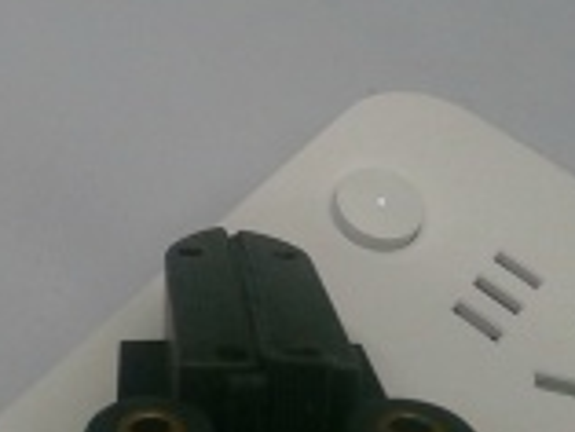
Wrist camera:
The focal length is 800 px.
Tell me the distance between the point at x=181, y=159 and the point at x=426, y=239.
a: 13.0 centimeters
b: 6.3 centimeters
c: 9.0 centimeters
d: 18.7 centimeters
=> b
Is the point at x=302, y=71 set back farther from the camera than the point at x=53, y=378?
a: No
b: Yes
=> b
Please compute the straight-line distance between the point at x=53, y=378 and the point at x=71, y=100.
a: 9.1 centimeters
b: 18.8 centimeters
=> a
the depth at the point at x=338, y=221?
a: 68.9 centimeters
b: 23.2 centimeters
c: 40.0 centimeters
d: 13.5 centimeters
=> d
Compute the depth of the point at x=426, y=239 in camera coordinates.
a: 25.2 centimeters
b: 13.7 centimeters
=> b
